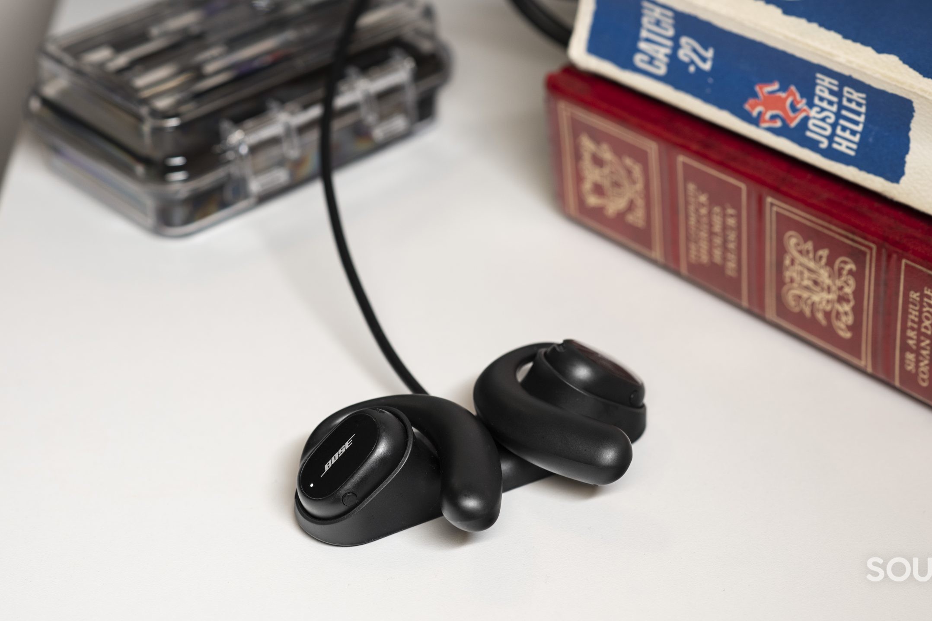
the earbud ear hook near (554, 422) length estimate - 2 in
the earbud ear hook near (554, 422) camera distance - 19 in
